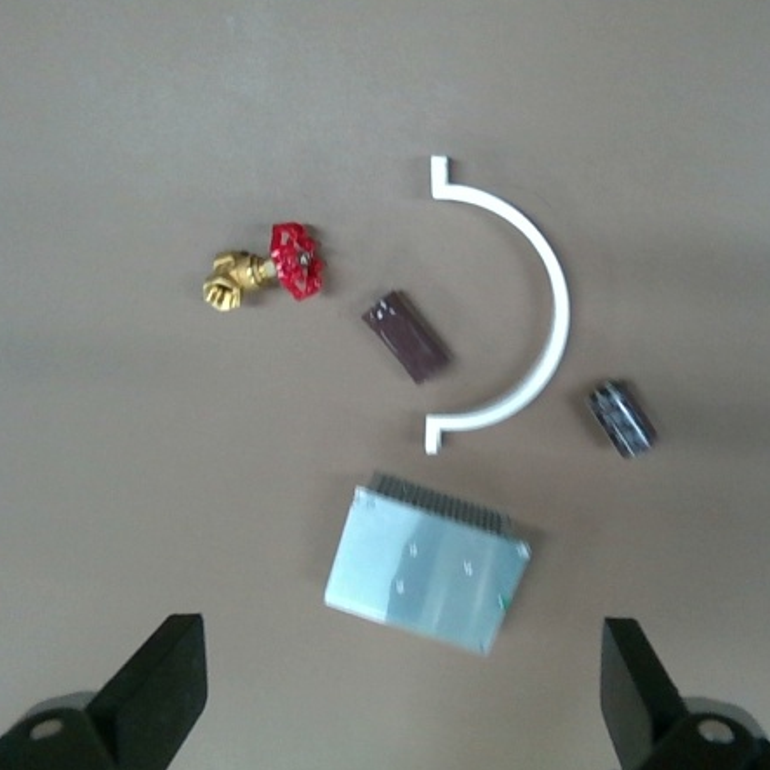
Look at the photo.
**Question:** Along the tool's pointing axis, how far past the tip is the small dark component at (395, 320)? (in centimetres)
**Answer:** Roughly 29.8 cm ahead of the tips.

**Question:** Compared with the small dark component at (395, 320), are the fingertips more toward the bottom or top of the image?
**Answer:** The fingertips are closer to the bottom edge than the small dark component at (395, 320).

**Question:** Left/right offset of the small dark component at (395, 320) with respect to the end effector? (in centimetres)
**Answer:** Should be 2.4 cm to the left.

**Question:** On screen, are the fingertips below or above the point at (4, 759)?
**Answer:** The fingertips appear above the point at (4, 759) in the frame.

